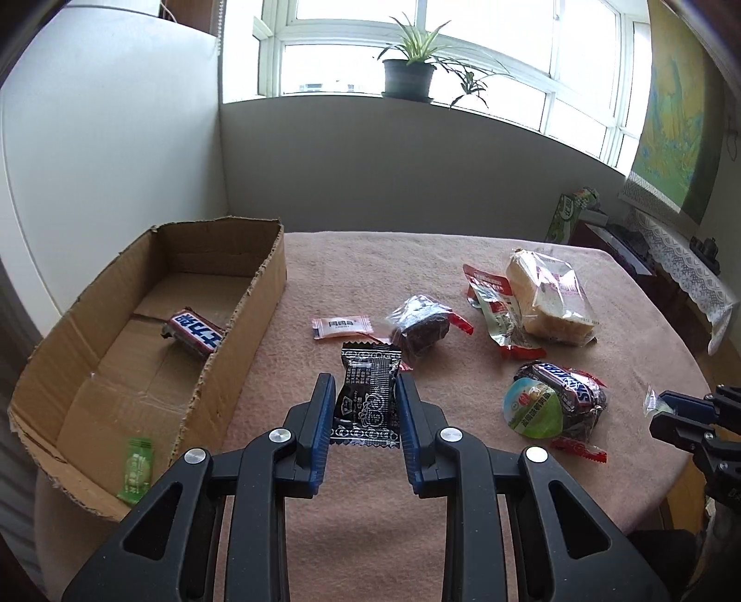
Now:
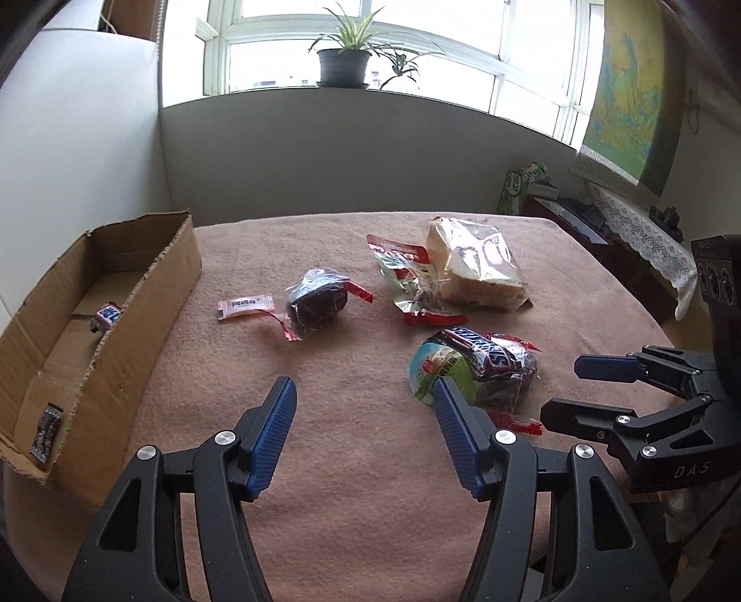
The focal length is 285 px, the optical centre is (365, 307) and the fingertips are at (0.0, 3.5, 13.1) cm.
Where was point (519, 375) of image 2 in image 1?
[595, 410]
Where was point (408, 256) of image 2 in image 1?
[495, 287]
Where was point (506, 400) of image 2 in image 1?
[582, 432]
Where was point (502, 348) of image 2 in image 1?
[584, 385]
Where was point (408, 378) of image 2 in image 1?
[503, 409]
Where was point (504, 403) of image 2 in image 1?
[580, 434]
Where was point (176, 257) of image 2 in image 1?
[272, 270]
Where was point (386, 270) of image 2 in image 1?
[482, 303]
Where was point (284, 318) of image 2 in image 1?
[385, 343]
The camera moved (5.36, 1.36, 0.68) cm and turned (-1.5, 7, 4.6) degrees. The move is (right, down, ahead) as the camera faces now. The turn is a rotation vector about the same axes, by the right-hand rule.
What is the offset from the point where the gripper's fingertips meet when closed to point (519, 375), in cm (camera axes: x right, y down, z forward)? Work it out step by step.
In image 1: (595, 410)
Lens distortion: too large to triangulate
Estimated depth ~ 16.0 cm
Right of the camera ~ 9.9 cm
Down from the camera ~ 4.4 cm
Offset = (right, down, depth) - fingertips = (9.9, 4.4, 16.0) - (0.0, 3.5, 13.1) = (9.9, 0.9, 2.9) cm
Between the fingers? no
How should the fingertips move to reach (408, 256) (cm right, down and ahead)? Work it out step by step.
In image 1: (495, 287)
Lens distortion: too large to triangulate
Estimated depth ~ 27.2 cm
Right of the camera = (x - centre x) * depth / focal length = (408 - 365) * 27.2 / 285 = 4.1 cm
Down from the camera = (y - centre y) * depth / focal length = (256 - 307) * 27.2 / 285 = -4.9 cm
Offset = (right, down, depth) - fingertips = (4.1, -4.9, 27.2) - (0.0, 3.5, 13.1) = (4.1, -8.4, 14.1) cm
Between the fingers? no
